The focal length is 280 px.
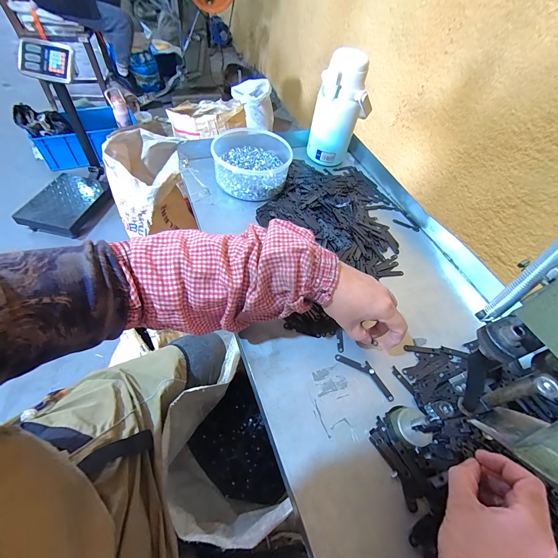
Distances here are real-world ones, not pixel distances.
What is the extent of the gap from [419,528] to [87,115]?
2.616 m

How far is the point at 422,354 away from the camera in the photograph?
0.391 metres

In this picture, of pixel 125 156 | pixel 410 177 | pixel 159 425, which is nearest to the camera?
pixel 159 425

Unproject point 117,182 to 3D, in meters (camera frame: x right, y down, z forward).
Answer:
(-0.575, -0.343, 1.006)

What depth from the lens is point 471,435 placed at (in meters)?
0.321

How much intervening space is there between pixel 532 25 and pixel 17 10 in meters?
2.421

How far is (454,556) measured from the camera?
21.0 centimetres

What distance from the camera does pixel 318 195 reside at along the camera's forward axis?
0.554m

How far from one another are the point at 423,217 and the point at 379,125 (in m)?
1.288

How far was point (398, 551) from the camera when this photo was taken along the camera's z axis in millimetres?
265

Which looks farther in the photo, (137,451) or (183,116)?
(183,116)

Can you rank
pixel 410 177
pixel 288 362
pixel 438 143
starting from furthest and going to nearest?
pixel 410 177 > pixel 438 143 > pixel 288 362

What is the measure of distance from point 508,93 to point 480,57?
7.69 inches

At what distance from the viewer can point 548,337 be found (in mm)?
144

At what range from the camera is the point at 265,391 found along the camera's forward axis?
0.336 metres

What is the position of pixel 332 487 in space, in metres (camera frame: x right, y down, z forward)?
(0.055, 0.214, 0.289)

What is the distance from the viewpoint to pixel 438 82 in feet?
3.953

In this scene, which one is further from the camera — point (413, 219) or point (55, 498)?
point (413, 219)

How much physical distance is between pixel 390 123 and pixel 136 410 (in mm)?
1680

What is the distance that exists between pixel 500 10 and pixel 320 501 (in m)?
1.499

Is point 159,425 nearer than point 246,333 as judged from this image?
No

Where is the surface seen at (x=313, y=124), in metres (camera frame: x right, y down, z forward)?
(0.073, -0.330, 0.601)

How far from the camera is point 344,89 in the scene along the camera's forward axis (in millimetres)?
521
